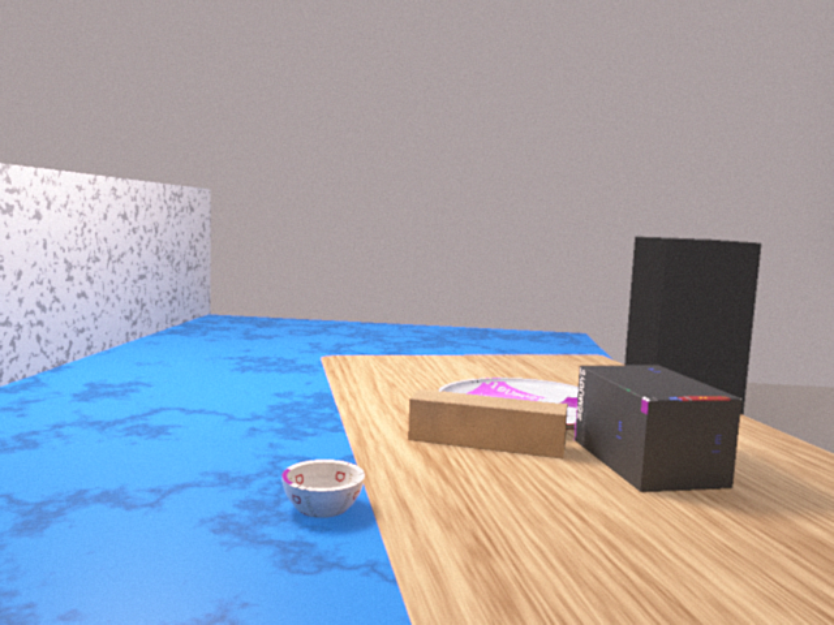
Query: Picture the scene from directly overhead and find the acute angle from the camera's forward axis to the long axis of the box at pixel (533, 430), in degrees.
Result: 76°
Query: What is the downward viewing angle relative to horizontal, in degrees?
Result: 8°
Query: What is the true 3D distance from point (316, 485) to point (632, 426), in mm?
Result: 232 millimeters
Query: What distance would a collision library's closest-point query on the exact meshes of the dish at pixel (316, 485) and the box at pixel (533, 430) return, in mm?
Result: 122 millimeters
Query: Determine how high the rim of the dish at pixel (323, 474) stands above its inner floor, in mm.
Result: 19 millimeters
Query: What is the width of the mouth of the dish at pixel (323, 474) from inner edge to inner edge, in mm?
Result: 46 millimeters
